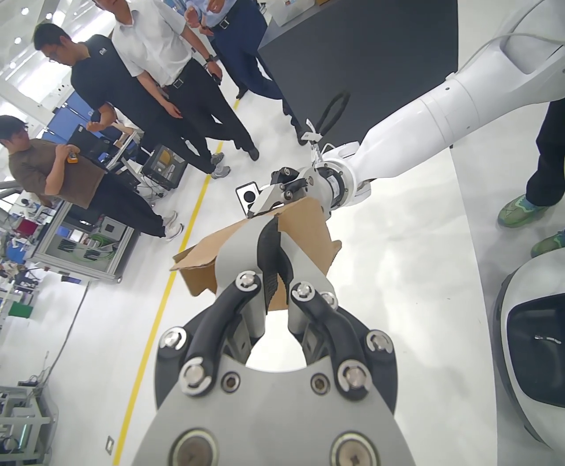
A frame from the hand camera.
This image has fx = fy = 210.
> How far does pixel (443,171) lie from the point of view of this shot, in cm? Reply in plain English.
From the lens, pixel (443,171) is about 48 cm away.
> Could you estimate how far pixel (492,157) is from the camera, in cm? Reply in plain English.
From where the picture was taken, pixel (492,157) is about 101 cm away.
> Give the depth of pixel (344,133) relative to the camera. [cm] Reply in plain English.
From the lens, pixel (344,133) is about 115 cm away.
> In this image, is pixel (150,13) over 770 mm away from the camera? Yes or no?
Yes.
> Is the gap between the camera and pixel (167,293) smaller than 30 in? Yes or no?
No.
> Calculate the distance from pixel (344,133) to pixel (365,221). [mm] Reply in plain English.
Taking depth into account, pixel (344,133) and pixel (365,221) are 830 mm apart.
